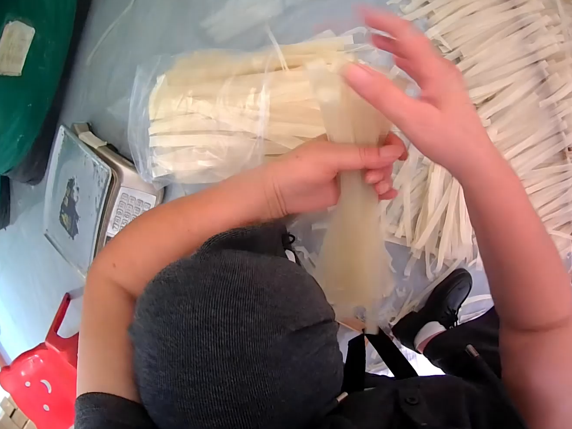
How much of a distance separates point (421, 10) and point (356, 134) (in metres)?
0.488

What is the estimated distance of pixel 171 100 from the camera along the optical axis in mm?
370

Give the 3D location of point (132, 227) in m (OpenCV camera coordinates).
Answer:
(-0.151, 0.013, 0.228)

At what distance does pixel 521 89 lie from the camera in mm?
361

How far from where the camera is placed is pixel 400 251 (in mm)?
552

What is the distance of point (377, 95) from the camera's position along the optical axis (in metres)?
0.150

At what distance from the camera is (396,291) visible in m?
0.593

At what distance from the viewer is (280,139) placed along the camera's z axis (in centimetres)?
36.3

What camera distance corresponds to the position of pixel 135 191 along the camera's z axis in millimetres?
518

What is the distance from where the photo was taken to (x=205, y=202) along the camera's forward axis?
24.0 centimetres

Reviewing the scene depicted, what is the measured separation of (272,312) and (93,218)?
0.563 m

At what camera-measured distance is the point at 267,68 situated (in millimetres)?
353

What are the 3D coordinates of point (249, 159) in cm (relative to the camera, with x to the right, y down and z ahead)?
(-5.4, -8.0, 38.4)

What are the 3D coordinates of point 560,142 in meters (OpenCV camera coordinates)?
(0.620, -0.170, 0.346)
